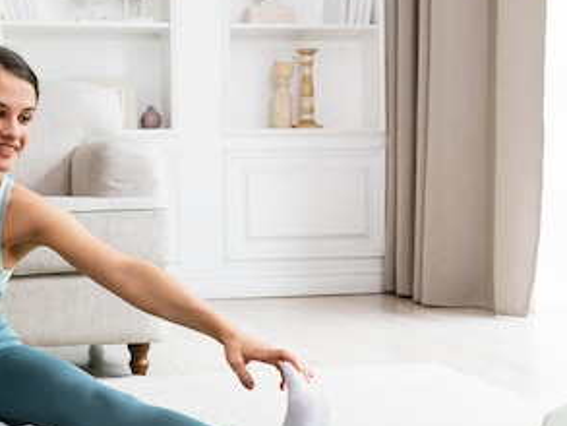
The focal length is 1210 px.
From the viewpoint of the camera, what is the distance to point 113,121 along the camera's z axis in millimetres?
3607

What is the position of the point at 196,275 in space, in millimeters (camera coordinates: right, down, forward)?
(-348, 252, 4819)

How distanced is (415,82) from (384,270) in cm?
79

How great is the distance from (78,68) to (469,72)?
1.57 meters

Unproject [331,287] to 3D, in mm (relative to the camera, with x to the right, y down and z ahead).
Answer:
(195, 304, 4964)

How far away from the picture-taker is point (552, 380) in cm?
284

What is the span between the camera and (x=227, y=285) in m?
4.86

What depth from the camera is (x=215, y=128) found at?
4.84m

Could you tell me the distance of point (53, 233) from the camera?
74.7 inches

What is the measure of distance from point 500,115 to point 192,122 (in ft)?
4.12

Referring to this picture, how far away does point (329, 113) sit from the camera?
522 cm

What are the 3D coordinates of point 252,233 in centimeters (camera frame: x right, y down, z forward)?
(-13, 8, 490)

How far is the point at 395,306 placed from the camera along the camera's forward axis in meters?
4.45

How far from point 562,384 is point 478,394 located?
31 cm

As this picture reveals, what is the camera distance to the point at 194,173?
15.8 ft

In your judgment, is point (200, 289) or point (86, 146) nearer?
point (86, 146)

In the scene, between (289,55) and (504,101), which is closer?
(504,101)

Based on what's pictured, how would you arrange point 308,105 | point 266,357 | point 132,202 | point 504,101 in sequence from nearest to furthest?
point 266,357 < point 132,202 < point 504,101 < point 308,105

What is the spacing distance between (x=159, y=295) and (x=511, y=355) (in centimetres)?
170

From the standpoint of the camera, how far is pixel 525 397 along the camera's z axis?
2.57m

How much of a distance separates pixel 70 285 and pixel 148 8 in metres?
2.43

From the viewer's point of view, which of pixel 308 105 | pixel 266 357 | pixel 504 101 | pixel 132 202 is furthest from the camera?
pixel 308 105
